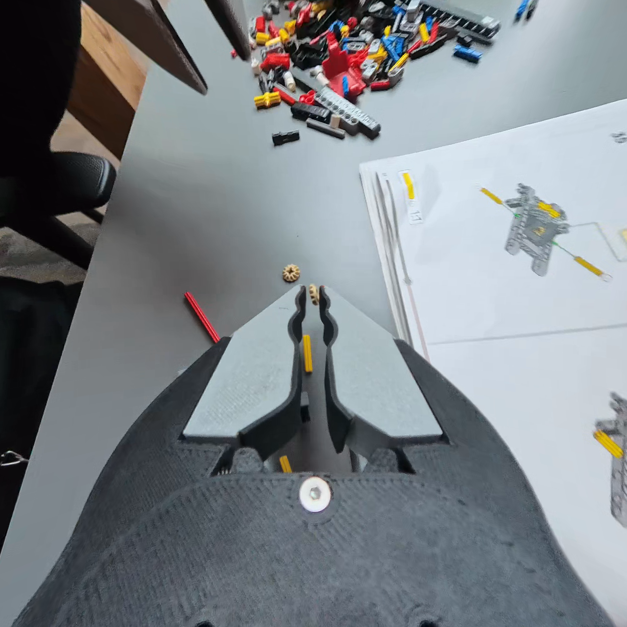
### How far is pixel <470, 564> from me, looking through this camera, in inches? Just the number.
1.6

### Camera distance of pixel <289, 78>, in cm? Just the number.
24.4

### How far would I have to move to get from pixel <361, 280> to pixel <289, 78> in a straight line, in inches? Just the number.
8.4

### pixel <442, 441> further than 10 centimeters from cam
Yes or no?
no

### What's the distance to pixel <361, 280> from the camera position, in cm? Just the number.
17.9

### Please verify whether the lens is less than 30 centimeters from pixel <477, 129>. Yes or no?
yes

